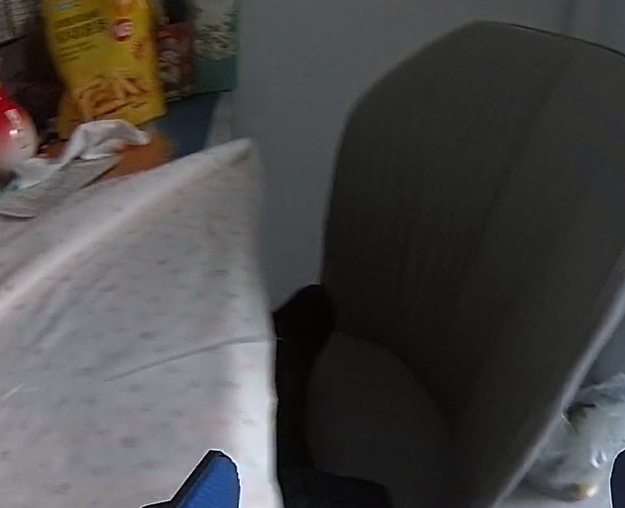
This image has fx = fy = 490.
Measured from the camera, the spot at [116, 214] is 43.4 cm away.
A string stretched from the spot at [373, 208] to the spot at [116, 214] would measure 33.9 cm.
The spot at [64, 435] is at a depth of 24.3 cm.
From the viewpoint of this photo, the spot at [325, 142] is 105.2 cm away.
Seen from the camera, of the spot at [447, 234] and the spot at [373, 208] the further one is the spot at [373, 208].
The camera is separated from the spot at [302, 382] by 59.1 cm.
